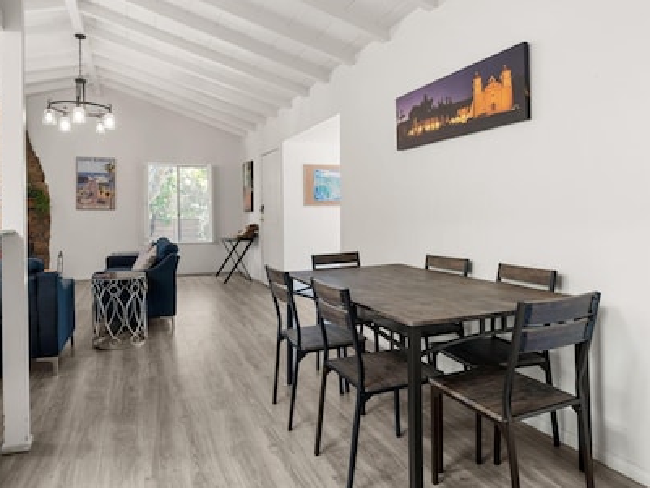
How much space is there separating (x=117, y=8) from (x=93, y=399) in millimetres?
3733

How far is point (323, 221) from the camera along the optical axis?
22.2 feet

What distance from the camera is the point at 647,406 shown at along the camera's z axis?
1.95 meters

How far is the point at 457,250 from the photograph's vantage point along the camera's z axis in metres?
2.96

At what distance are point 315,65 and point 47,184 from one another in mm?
5008

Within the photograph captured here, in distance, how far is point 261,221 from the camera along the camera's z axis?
723 cm

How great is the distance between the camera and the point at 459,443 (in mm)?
2288

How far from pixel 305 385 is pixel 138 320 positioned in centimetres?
185

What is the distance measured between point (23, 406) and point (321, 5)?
9.90 feet

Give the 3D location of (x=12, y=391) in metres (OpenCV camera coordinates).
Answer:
(-1.44, 0.68, 2.11)

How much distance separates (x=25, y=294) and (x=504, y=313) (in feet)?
6.93

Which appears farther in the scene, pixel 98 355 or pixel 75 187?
pixel 75 187

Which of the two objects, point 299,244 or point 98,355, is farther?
point 299,244

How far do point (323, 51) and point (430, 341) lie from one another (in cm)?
254

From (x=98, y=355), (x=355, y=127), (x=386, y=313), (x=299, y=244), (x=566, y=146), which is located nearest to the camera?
(x=386, y=313)

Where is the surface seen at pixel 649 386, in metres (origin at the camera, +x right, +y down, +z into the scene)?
(1.28, 0.56, 1.93)

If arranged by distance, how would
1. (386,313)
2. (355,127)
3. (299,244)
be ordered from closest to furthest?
(386,313) → (355,127) → (299,244)

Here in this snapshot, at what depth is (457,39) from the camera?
2.87m

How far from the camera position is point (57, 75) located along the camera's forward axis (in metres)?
6.41

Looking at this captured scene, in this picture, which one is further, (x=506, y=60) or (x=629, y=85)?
(x=506, y=60)

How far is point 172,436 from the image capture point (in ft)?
7.54

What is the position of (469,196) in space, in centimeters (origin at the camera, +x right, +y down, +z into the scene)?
(86, -29, 284)

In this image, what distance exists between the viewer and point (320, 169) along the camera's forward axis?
6621mm
